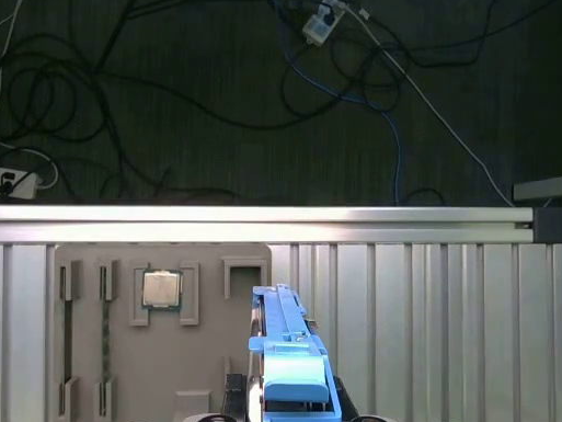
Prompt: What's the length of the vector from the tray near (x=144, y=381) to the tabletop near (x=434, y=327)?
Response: 29.7 centimetres.

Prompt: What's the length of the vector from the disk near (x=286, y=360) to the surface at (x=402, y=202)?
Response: 128.3 centimetres.

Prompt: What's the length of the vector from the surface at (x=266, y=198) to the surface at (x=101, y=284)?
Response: 91.6 centimetres.

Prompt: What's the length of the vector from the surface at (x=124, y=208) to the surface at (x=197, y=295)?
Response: 11.1 centimetres.

